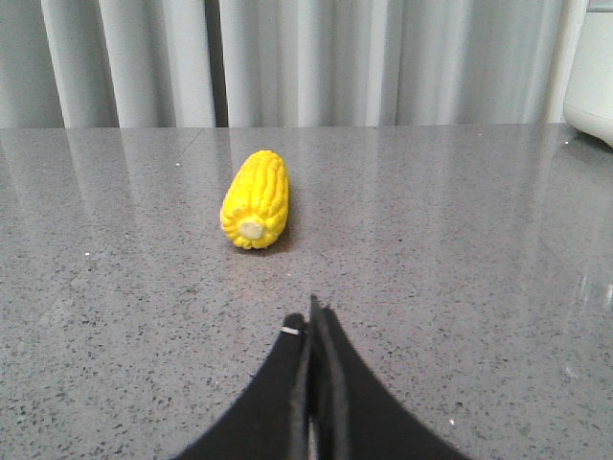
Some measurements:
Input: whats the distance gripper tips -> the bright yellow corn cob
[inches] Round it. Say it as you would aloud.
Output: nine inches
